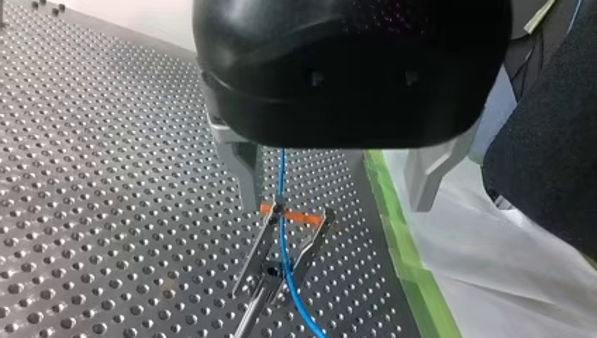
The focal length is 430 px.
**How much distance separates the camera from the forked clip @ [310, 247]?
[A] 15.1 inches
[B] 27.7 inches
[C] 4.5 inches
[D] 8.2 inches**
D

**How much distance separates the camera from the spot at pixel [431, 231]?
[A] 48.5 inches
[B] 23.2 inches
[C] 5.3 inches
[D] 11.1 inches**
B

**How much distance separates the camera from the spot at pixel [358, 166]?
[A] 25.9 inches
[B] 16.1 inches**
A

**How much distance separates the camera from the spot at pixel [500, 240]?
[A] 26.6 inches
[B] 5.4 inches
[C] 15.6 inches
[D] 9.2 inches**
A

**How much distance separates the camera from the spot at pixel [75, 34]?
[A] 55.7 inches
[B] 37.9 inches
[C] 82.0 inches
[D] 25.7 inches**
D

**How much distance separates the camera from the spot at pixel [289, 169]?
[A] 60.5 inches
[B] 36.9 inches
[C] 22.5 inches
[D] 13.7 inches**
C

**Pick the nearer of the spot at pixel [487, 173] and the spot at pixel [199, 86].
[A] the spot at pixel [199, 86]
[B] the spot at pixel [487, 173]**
A

